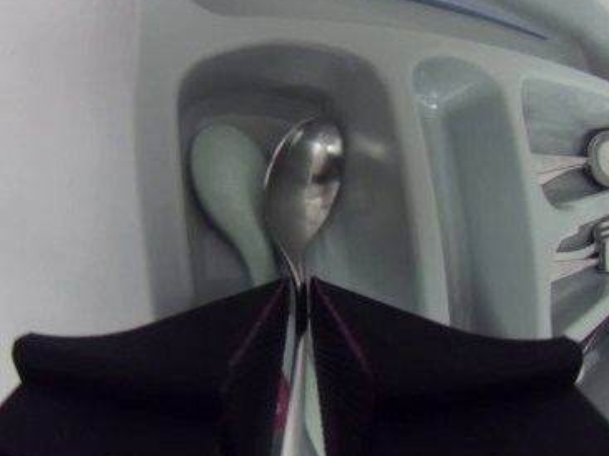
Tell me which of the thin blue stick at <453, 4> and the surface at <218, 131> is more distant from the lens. thin blue stick at <453, 4>
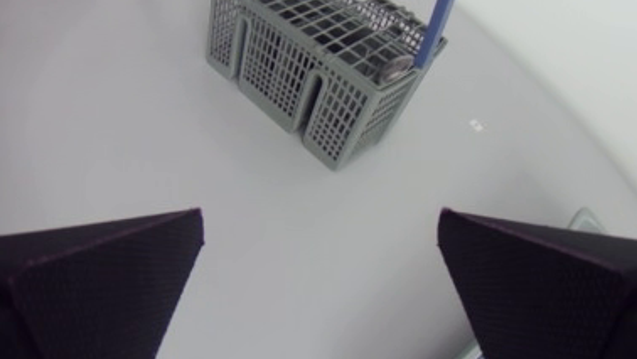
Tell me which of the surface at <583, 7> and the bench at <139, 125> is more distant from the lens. surface at <583, 7>
